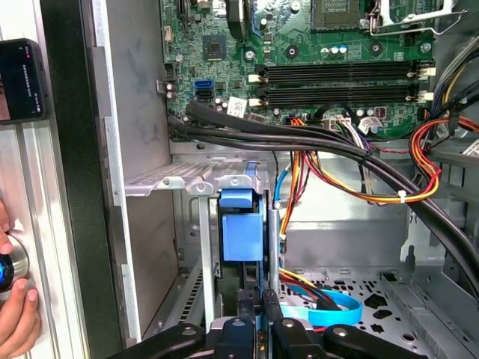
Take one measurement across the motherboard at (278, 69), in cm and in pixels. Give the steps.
Real size ≈ 23.6 cm
Edge pixels: (165, 69), (434, 69)
Apparent size = 434 − 165 = 269 px
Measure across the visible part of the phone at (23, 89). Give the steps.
Real size ≈ 8.0 cm
Edge pixels: (23, 39), (23, 121)
Apparent size = 121 − 39 = 82 px
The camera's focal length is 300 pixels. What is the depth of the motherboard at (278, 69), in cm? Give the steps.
Distance from the camera = focal length × real size ÷ apparent size = 300 × 23.6 ÷ 269 = 26.3 cm
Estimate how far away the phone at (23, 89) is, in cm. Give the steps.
Distance from the camera = focal length × real size ÷ apparent size = 300 × 8.0 ÷ 82 = 29.3 cm
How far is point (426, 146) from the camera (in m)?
0.261
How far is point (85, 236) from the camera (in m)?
0.147
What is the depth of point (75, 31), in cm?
13.0
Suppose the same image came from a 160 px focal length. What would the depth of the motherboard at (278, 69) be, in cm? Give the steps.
Distance from the camera = focal length × real size ÷ apparent size = 160 × 23.6 ÷ 269 = 14.0 cm
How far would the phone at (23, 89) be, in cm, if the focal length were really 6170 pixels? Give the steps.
Distance from the camera = focal length × real size ÷ apparent size = 6170 × 8.0 ÷ 82 = 602.0 cm
